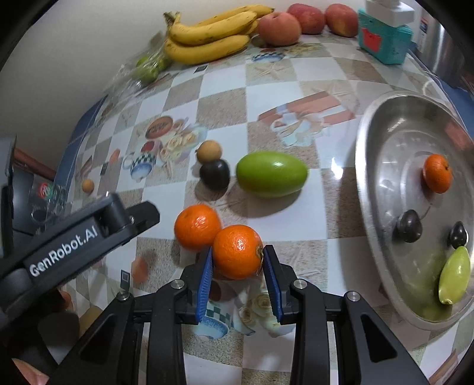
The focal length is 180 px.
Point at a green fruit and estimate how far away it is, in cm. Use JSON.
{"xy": [267, 174], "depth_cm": 13.0}
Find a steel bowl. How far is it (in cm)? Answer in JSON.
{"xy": [389, 170], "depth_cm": 12.3}
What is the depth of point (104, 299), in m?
0.189
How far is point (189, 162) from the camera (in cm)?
19.5
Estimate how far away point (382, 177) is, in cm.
12.4
